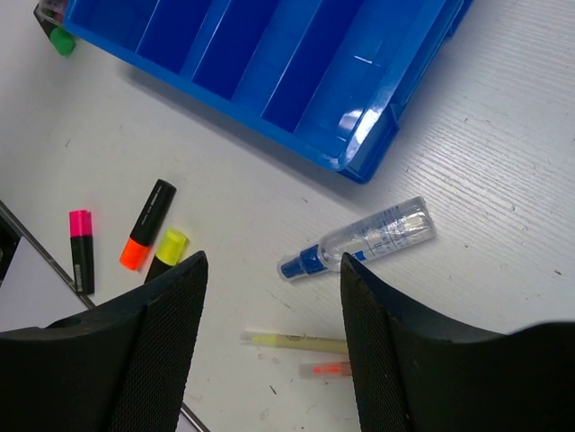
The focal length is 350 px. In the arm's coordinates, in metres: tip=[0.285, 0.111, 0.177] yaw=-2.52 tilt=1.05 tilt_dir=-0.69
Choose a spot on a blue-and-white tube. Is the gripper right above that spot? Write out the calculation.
Blue-and-white tube: pixel (359, 238)
Spot straight below the gripper: (360, 260)
Error right in the picture ≈ 0.007 m
Error up in the picture ≈ 0.016 m
Picture right, in the arm's axes = (cos(yaw), sin(yaw)) = (cos(-2.52), sin(-2.52)) = (-0.813, -0.582)
Picture up, in the arm's axes = (-sin(yaw), cos(yaw)) = (0.582, -0.813)
Move = error right × picture right + error up × picture up = 0.007 × (-0.813, -0.582) + 0.016 × (0.582, -0.813) = (0.004, -0.017) m
Goal = tip + move = (0.285, 0.111) + (0.004, -0.017) = (0.289, 0.094) m
Distance to move = √(0.004² + (-0.017)²) = 0.017 m
Lined up (within 0.02 m)? 0.017 < 0.02, so yes
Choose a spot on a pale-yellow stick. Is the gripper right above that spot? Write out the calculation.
Pale-yellow stick: pixel (292, 341)
Spot straight below the gripper: (360, 260)
Error right in the picture ≈ -0.062 m
Error up in the picture ≈ -0.073 m
Picture right, in the arm's axes = (cos(yaw), sin(yaw)) = (cos(-2.52), sin(-2.52)) = (-0.813, -0.582)
Picture up, in the arm's axes = (-sin(yaw), cos(yaw)) = (0.582, -0.813)
Move = error right × picture right + error up × picture up = -0.062 × (-0.813, -0.582) + (-0.073) × (0.582, -0.813) = (0.008, 0.095) m
Goal = tip + move = (0.285, 0.111) + (0.008, 0.095) = (0.293, 0.206) m
Distance to move = √(0.008² + 0.095²) = 0.095 m
Lined up (within 0.02 m)? 0.095 ≥ 0.02, so no
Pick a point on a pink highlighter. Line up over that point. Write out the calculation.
Pink highlighter: pixel (81, 247)
Spot straight below the gripper: (360, 260)
Error right in the picture ≈ -0.340 m
Error up in the picture ≈ 0.013 m
Picture right, in the arm's axes = (cos(yaw), sin(yaw)) = (cos(-2.52), sin(-2.52)) = (-0.813, -0.582)
Picture up, in the arm's axes = (-sin(yaw), cos(yaw)) = (0.582, -0.813)
Move = error right × picture right + error up × picture up = -0.340 × (-0.813, -0.582) + 0.013 × (0.582, -0.813) = (0.284, 0.187) m
Goal = tip + move = (0.285, 0.111) + (0.284, 0.187) = (0.569, 0.298) m
Distance to move = √(0.284² + 0.187²) = 0.340 m
Lined up before moving (within 0.02 m)? 0.340 ≥ 0.02, so no
